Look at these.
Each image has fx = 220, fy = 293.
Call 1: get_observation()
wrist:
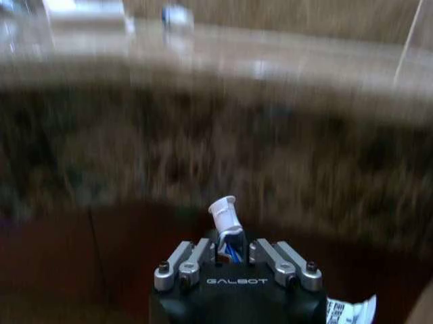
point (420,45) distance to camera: 0.511 metres
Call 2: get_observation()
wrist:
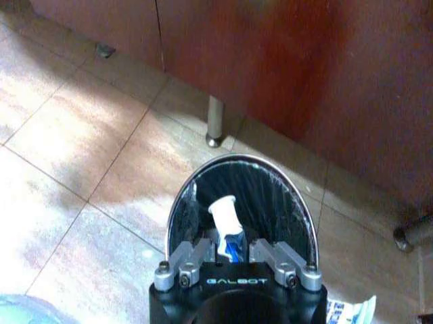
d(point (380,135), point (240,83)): 0.264 metres
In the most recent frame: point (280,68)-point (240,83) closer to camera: point (280,68)
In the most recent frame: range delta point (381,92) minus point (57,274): -0.196 metres
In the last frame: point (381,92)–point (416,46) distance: 0.061 metres
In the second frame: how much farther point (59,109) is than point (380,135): 0.325 metres
